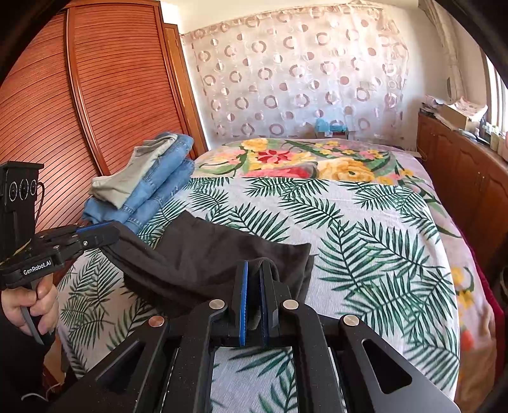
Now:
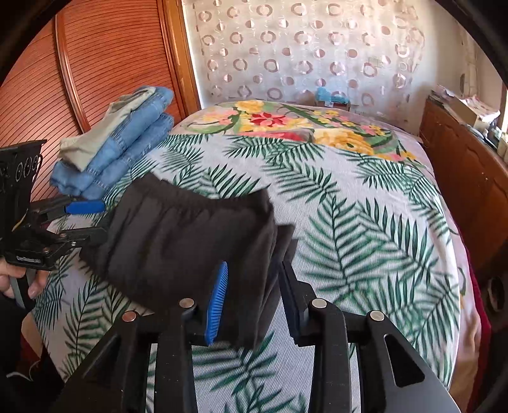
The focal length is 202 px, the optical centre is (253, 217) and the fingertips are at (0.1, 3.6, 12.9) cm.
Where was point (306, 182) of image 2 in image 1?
[316, 212]
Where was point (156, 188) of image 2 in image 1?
[193, 225]
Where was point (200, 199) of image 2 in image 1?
[233, 232]
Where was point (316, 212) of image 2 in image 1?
[326, 234]
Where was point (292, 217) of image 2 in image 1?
[308, 239]
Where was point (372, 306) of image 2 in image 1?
[376, 296]
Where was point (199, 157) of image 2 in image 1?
[224, 198]
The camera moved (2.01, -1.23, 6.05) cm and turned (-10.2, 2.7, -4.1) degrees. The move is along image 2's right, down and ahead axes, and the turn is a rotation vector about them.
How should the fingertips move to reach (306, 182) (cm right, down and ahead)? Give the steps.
Same point in image 1: (316, 212)
Lens distortion: small
With the camera's turn undone = (316, 212) rotated by (10.2, -2.7, 4.1) degrees = (308, 180)
Parallax in x = 308 - 306 = 2 px, too small to triangulate
Depth by eye ≈ 23.9 cm
Right of the camera ≈ 6.5 cm
Down from the camera ≈ -4.3 cm
Offset = (right, down, depth) - fingertips = (6.5, -4.3, 23.9) - (0.1, 3.6, 12.9) = (6.4, -7.9, 11.0) cm
Between the fingers? no
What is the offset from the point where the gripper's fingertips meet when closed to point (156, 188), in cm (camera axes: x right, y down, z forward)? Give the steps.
Same point in image 1: (193, 225)
Lens distortion: too large to triangulate
Depth by eye ≈ 24.8 cm
Right of the camera ≈ -13.2 cm
Down from the camera ≈ -4.0 cm
Offset = (right, down, depth) - fingertips = (-13.2, -4.0, 24.8) - (0.1, 3.6, 12.9) = (-13.3, -7.6, 11.9) cm
Between the fingers? no
